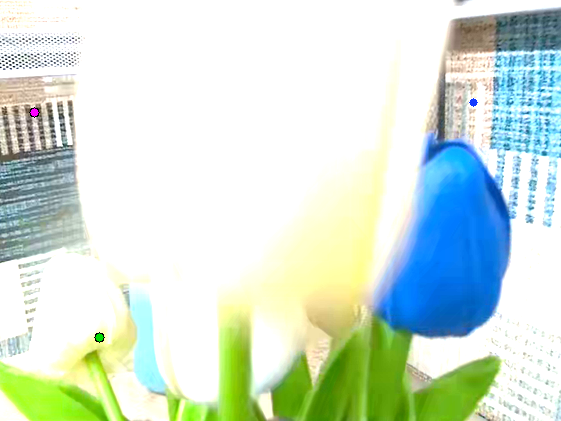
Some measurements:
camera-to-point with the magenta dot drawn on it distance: 609 mm
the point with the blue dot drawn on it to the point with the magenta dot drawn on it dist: 545 mm
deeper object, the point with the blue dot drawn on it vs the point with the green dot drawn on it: the point with the blue dot drawn on it
